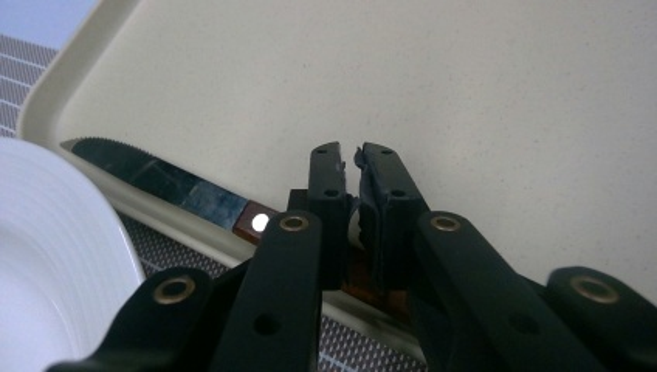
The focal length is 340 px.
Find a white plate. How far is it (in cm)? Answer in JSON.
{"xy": [72, 275], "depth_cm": 9.8}
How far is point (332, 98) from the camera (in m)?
0.130
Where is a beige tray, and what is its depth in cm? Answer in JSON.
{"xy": [502, 89], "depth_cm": 11.8}
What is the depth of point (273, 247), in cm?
6.9
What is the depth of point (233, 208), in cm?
11.8
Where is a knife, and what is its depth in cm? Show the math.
Location: (149, 174)
Opposite edges: (159, 197), (174, 165)
Apparent span = sqrt((174 - 159)^2 + (197 - 165)^2) = 35 px
True span: about 1.3 cm
Distance = focal length * true span / apparent span = 340 * 1.3 / 35 = 12.6 cm
